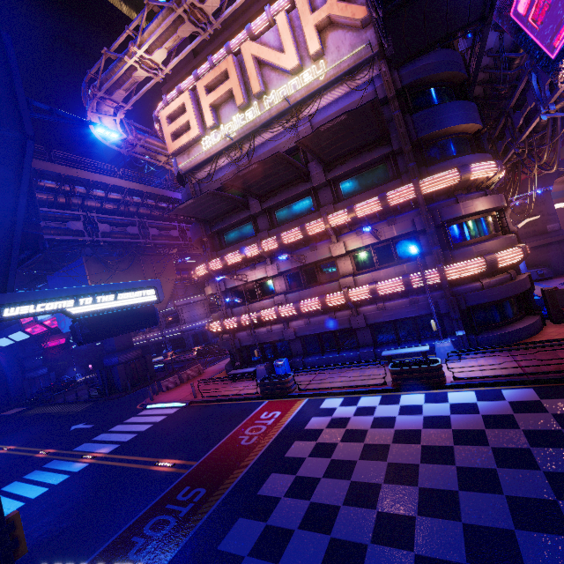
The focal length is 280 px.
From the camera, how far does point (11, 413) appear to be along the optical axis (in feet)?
115

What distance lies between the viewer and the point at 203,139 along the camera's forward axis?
20734mm

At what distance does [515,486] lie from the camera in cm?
656

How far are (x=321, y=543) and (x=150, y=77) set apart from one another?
9561 centimetres

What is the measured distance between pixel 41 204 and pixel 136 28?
2981 inches

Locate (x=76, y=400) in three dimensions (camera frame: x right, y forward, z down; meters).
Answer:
(-22.67, 31.06, 13.06)

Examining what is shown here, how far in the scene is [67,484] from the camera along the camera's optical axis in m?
12.6

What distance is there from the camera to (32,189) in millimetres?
8773

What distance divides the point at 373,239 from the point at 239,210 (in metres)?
9.88

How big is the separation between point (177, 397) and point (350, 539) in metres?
18.0

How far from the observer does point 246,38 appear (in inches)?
738

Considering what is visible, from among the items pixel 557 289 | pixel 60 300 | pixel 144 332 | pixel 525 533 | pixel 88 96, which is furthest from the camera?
pixel 144 332

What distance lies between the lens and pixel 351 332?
18688 millimetres

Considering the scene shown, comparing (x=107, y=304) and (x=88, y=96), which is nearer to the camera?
(x=107, y=304)

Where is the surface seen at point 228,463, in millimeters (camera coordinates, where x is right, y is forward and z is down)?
(-2028, 10727, 6922)

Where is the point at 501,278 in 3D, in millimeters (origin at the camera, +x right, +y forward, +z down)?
(11665, 14961, -210)

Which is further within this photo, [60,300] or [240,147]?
[240,147]

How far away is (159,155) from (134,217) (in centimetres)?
840

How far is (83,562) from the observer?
776 centimetres

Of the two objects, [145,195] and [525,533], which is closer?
[525,533]

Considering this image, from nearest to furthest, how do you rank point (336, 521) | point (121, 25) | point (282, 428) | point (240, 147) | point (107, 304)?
1. point (336, 521)
2. point (107, 304)
3. point (282, 428)
4. point (240, 147)
5. point (121, 25)

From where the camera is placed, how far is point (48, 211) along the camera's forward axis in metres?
21.5

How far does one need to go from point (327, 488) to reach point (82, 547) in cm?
747
